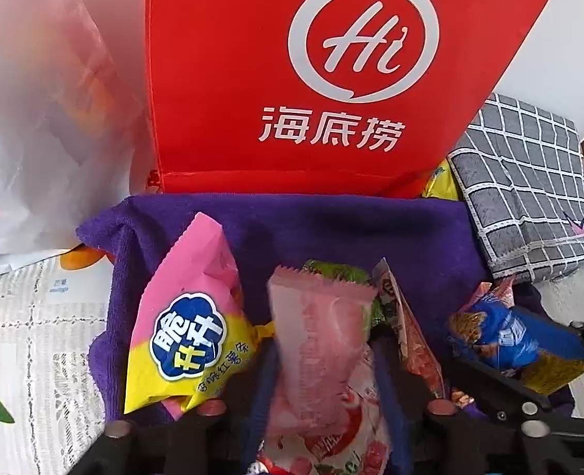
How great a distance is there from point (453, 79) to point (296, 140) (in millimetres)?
112

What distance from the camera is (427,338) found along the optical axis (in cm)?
21.5

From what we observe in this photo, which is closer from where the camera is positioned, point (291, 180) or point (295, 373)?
point (295, 373)

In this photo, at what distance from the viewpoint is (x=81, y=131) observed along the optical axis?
0.152 meters

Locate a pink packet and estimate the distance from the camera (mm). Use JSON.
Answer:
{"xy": [326, 362], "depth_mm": 113}

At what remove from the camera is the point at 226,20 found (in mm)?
125

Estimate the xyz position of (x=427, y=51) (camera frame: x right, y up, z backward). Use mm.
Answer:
(75, 110, -151)

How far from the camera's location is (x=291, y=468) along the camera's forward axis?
4.62 inches

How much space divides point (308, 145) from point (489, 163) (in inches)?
7.70

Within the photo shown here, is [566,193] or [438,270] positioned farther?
[566,193]

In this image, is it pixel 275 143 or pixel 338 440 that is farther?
pixel 275 143

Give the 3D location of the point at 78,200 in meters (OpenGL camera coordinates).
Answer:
(-0.140, 0.027, -0.174)

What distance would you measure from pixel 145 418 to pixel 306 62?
205 mm

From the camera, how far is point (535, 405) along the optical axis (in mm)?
86

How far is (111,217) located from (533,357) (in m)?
0.268

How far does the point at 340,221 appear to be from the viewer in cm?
24.5

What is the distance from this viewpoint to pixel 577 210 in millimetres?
327

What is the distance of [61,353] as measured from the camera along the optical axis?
0.162 meters
